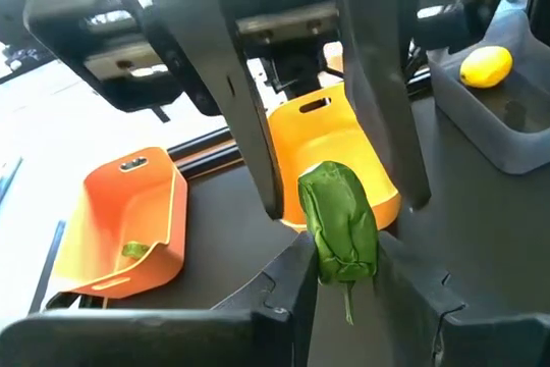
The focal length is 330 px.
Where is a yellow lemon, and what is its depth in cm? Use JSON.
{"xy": [485, 67], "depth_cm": 42.5}
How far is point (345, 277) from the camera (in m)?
0.10
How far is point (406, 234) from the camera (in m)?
0.38
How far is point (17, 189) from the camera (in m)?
2.25
